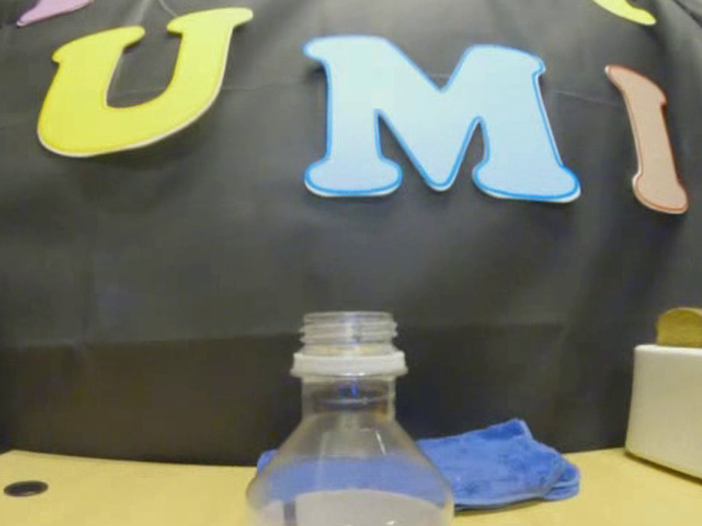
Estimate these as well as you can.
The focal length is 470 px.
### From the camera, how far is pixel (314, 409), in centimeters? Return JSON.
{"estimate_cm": 12.6}

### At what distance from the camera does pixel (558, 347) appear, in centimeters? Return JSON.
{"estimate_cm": 53.8}

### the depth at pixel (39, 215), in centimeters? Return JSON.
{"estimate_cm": 56.2}

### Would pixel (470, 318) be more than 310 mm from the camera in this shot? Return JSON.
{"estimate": true}

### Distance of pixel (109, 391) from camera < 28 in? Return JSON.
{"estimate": true}

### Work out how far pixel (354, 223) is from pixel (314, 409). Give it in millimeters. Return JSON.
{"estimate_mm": 440}

